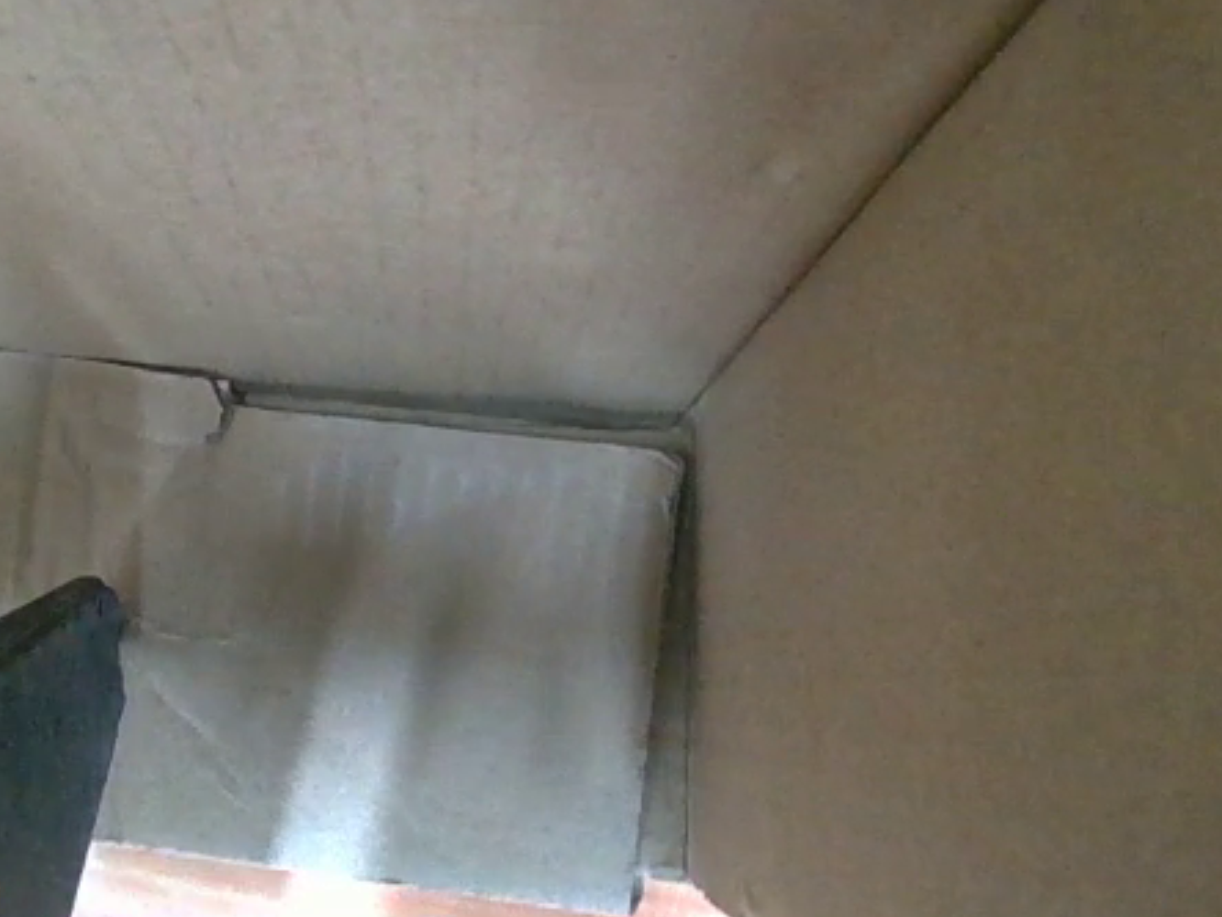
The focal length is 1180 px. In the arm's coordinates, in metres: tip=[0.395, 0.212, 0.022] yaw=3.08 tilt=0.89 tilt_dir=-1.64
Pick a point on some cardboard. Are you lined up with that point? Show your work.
Cardboard: pixel (1171, 802)
Going straight down, the gripper lands at: (421, 604)
Error right in the image ≈ 0.039 m
Error up in the image ≈ 0.001 m
Image right, in the arm's axes = (cos(yaw), sin(yaw)) = (cos(3.08), sin(3.08)) = (-0.998, 0.062)
Image up, in the arm's axes = (-sin(yaw), cos(yaw)) = (-0.062, -0.998)
Move = error right * image right + error up * image up = 0.039 * (-0.998, 0.062) + 0.001 * (-0.062, -0.998) = (-0.039, 0.001) m
Target = tip + move = (0.395, 0.212) + (-0.039, 0.001) = (0.356, 0.213) m
Distance to move = sqrt((-0.039)^2 + 0.001^2) = 0.039 m
Lined up (within 0.02 m)? 0.039 >= 0.02, so no
